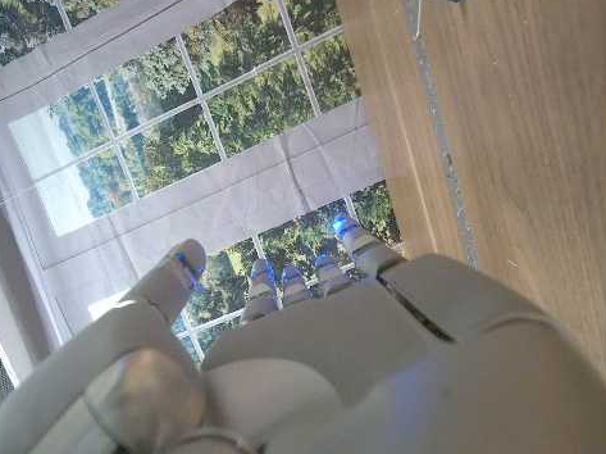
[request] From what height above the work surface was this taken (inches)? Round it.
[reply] 5
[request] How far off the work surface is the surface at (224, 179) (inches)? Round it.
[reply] 12
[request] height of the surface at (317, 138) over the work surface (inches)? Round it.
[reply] 4
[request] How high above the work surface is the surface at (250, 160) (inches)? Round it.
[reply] 9
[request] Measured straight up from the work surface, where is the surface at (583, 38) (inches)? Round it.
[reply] 0
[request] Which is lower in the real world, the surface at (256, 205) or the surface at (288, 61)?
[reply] surface at (288, 61)
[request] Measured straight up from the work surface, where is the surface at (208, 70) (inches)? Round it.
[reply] 10
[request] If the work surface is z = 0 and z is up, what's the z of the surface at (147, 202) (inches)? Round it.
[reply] 18
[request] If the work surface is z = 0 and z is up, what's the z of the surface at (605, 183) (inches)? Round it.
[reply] 0
